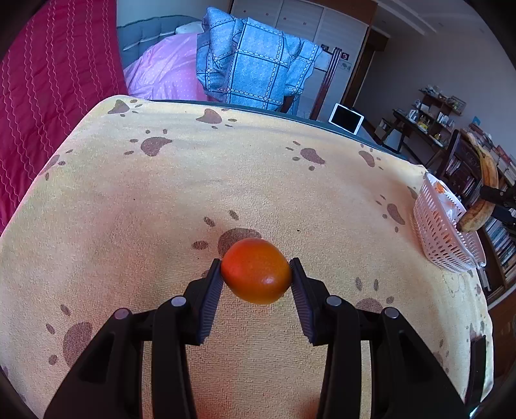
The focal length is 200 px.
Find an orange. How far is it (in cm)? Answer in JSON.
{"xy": [255, 269], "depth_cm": 9.8}
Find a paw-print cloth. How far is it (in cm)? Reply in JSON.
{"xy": [149, 191], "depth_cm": 17.7}
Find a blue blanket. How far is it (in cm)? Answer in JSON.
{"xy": [248, 63], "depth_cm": 44.0}
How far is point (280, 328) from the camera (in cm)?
13.0
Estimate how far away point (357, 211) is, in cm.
23.6
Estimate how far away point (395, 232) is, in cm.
22.9
